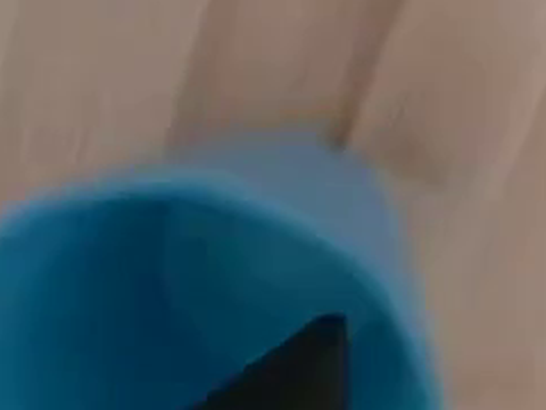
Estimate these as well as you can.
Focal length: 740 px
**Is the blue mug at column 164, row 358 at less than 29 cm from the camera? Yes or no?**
Yes

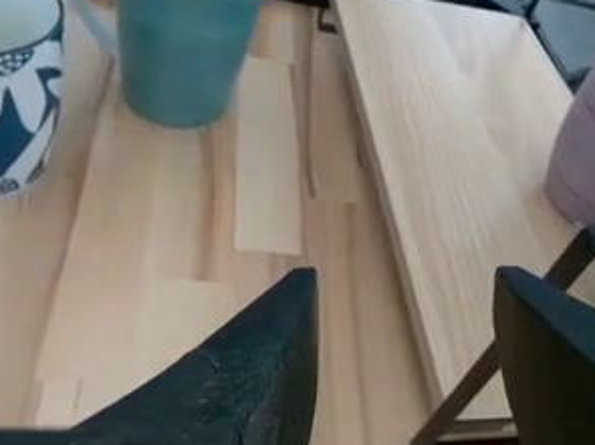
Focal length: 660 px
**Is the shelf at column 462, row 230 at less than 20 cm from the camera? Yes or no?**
No

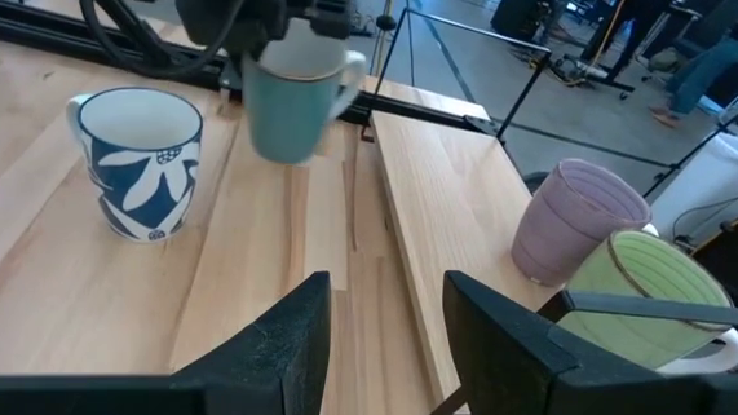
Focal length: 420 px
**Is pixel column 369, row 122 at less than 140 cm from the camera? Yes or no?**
Yes

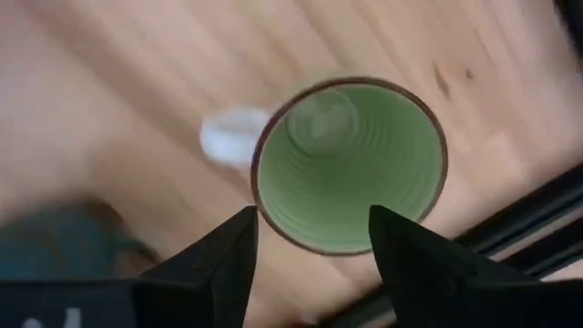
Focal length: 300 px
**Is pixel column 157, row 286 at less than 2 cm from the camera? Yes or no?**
No

